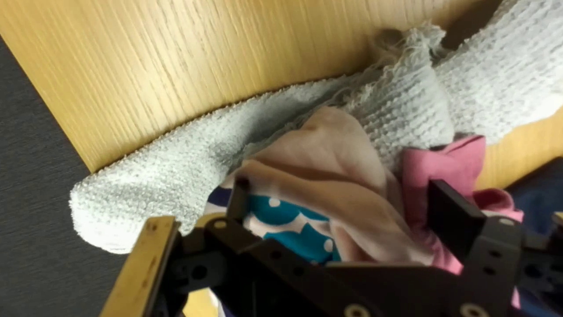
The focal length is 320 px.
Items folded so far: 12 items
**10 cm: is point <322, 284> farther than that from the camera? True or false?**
false

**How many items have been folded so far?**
12 items

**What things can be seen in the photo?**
A white towel-like cloth, a pale pink cloth, a darker pink cloth, some teal fabric with white spots, dark blue fabric, a wooden surface and part of a gripper.

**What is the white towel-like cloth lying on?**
A light wooden surface.

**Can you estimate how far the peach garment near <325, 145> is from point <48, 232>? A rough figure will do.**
134 cm

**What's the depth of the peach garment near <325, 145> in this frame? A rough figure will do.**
16 cm

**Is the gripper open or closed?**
The gripper is open, with its fingers spread apart.

